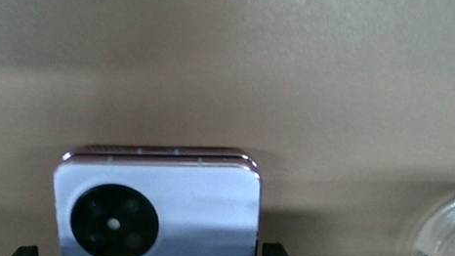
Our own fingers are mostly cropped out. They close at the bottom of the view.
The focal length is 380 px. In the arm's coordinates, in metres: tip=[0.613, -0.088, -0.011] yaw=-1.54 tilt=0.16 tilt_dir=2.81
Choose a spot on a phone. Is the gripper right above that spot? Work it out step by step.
Phone: at (157, 222)
Where the gripper would land: (151, 251)
Offset right in the picture ≈ 0.006 m
Offset up in the picture ≈ 0.027 m
Picture right, in the arm's axes = (cos(yaw), sin(yaw)) = (cos(-1.54), sin(-1.54)) = (0.031, -1.000)
Picture up, in the arm's axes = (-sin(yaw), cos(yaw)) = (1.000, 0.031)
Move = offset right × picture right + offset up × picture up = 0.006 × (0.031, -1.000) + 0.027 × (1.000, 0.031) = (0.027, -0.005) m
New position = tip + move = (0.613, -0.088) + (0.027, -0.005) = (0.640, -0.093) m
Length of the move = √(0.027² + (-0.005)²) = 0.027 m
Lined up (within 0.02 m)? 0.027 ≥ 0.02, so no
